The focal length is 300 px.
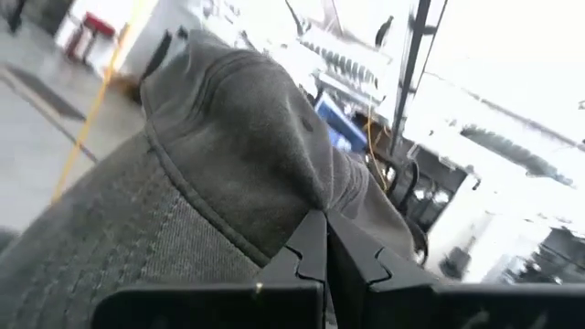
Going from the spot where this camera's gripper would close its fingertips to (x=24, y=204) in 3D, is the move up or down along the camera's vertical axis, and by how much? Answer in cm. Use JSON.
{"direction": "down", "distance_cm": 21.9}

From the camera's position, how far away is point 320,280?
0.061 metres

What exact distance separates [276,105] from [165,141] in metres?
0.049

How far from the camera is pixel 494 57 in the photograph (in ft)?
10.116

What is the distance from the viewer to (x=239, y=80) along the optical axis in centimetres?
12.4

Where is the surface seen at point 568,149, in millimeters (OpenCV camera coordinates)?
(3381, -223, 3624)

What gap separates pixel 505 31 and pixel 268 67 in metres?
3.497

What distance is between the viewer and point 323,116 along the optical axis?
1.103 meters

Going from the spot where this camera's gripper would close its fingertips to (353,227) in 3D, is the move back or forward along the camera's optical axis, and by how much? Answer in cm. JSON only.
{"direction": "back", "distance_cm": 2.2}

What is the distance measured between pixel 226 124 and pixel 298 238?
6.4cm

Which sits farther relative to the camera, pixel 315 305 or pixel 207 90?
pixel 207 90

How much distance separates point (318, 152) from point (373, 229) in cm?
5.4

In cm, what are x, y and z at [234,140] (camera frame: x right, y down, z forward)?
(-2.5, -1.1, 12.2)

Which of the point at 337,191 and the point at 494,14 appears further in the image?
the point at 494,14

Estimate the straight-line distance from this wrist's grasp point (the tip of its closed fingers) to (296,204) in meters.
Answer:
0.012

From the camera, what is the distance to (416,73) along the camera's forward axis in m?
2.723

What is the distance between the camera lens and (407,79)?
285.6 centimetres

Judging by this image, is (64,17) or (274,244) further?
(64,17)

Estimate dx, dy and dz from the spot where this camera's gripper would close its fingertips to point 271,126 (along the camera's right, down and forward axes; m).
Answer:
(-0.020, -0.035, 0.008)

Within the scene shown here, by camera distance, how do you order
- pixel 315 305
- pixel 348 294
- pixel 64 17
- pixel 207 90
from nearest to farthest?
pixel 315 305
pixel 348 294
pixel 207 90
pixel 64 17

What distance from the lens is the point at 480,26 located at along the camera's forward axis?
9.338 ft

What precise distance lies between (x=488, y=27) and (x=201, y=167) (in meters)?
3.548

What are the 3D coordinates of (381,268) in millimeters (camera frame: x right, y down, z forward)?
(19, 22, 64)

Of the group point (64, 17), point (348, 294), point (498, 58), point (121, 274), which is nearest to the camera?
point (348, 294)

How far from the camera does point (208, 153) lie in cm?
12.1

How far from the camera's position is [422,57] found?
240.3 cm
